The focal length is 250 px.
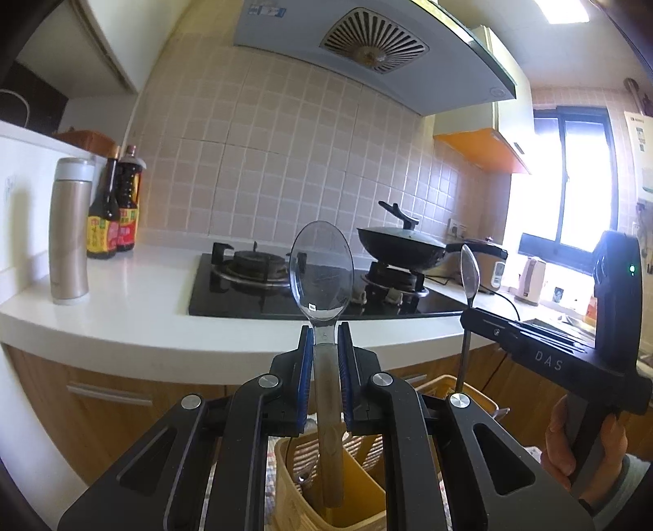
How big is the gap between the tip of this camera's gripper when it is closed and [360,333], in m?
0.260

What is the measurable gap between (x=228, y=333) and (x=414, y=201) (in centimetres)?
100.6

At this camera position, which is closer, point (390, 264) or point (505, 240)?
point (390, 264)

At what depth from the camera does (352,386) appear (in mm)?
76

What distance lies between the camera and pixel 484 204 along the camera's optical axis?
127.3cm

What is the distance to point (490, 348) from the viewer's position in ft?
1.881

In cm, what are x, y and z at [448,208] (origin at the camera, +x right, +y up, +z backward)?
(63.0, 32.4, -116.2)

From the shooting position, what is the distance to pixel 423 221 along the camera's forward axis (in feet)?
3.643

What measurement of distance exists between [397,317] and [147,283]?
0.480 m

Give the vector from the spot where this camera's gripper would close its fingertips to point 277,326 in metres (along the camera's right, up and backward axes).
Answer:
(-0.068, -0.044, -0.211)

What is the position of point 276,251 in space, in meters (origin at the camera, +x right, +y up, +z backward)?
(-0.170, 0.066, -0.838)

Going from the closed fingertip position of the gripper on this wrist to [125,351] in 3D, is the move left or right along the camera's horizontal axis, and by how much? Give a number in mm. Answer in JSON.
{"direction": "left", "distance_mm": 221}

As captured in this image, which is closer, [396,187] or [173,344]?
[173,344]

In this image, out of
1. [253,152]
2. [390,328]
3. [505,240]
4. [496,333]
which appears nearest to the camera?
[496,333]

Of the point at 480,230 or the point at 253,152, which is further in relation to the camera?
the point at 480,230

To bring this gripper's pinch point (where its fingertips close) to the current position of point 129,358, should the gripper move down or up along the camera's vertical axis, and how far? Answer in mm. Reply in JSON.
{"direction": "down", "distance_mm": 63}

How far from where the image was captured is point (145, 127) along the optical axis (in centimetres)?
55.1

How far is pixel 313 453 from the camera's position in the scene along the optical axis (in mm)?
130

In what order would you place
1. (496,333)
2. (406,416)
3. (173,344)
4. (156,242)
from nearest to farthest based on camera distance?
1. (406,416)
2. (496,333)
3. (173,344)
4. (156,242)

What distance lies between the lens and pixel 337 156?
860mm

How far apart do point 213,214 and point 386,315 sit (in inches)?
24.07

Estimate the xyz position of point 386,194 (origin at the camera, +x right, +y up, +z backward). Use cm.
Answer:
(24.9, 31.7, -98.9)

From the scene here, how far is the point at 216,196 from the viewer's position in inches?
28.58

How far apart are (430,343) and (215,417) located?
40.9 centimetres

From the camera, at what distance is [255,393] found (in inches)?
2.80

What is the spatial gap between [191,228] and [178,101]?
1.449ft

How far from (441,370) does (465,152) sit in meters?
1.137
